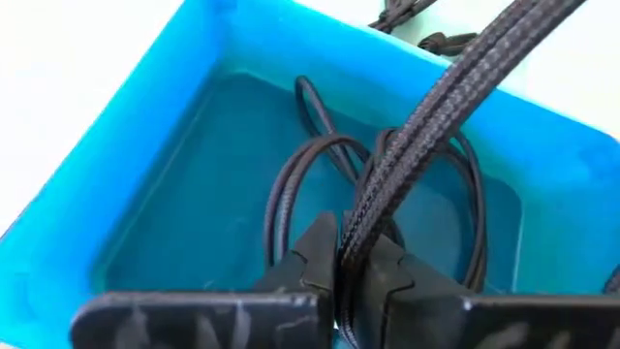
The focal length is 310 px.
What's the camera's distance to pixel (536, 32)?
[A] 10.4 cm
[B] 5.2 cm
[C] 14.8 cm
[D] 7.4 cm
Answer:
[B] 5.2 cm
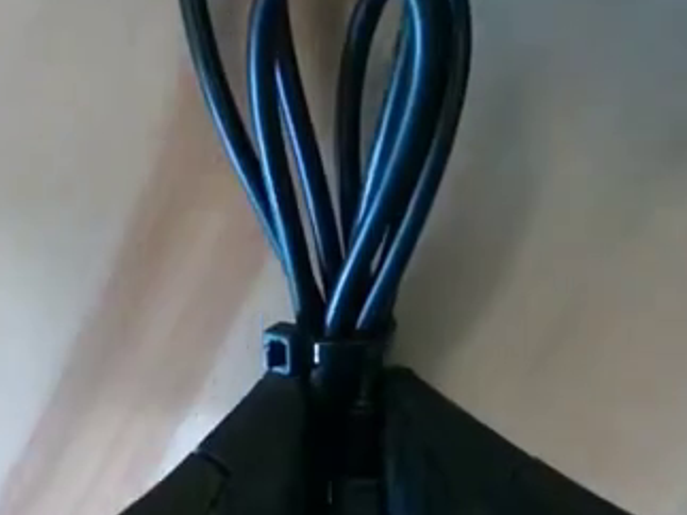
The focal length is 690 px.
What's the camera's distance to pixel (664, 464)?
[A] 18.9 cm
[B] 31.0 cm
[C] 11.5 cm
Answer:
[C] 11.5 cm
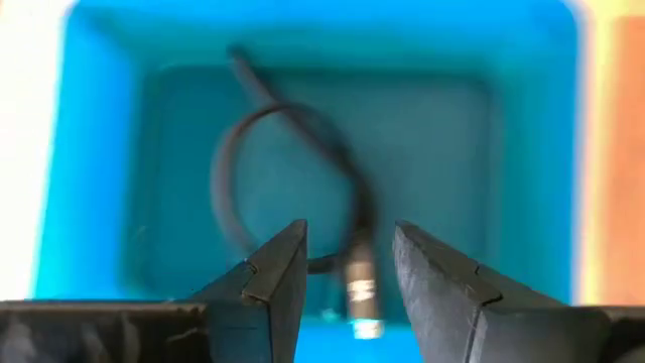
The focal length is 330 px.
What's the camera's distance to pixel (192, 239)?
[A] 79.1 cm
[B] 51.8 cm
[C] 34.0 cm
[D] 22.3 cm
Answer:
[D] 22.3 cm
